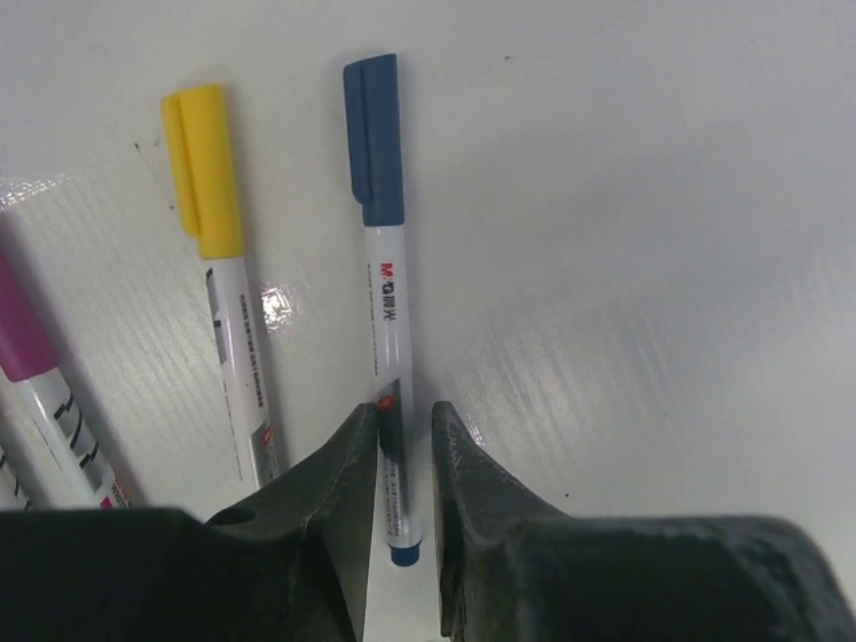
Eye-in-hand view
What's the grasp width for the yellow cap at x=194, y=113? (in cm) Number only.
1.3

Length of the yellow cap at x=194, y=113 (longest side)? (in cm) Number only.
3.9

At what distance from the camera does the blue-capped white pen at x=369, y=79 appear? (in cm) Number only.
12.3

